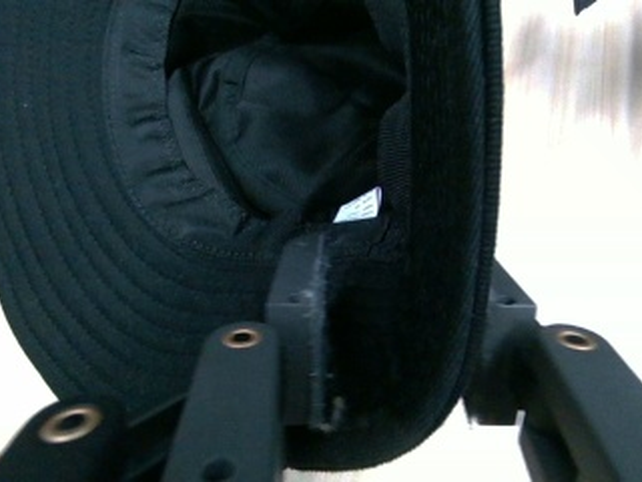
In this image, the depth of point (57, 330) is roughly 17.2 cm.
Comparing point (223, 63) and point (534, 237), the smaller distance from the camera belongs to point (534, 237).
Point (127, 105) has a depth from the camera of 21.3 cm.
The camera is separated from point (91, 139) by 20.3 cm.
From the lens, point (3, 278) is about 18.4 cm away.
